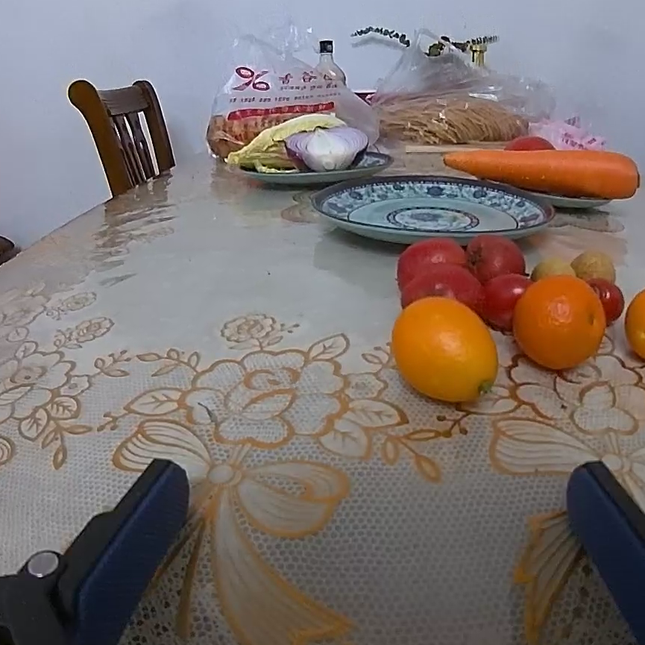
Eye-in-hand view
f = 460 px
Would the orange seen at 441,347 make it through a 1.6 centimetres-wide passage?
No.
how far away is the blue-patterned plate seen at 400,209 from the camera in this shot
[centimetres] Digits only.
34.7
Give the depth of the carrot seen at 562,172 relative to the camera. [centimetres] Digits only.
36.7
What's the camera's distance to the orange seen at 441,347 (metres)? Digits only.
0.136
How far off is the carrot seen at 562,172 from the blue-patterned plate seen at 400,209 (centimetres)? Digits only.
15.7
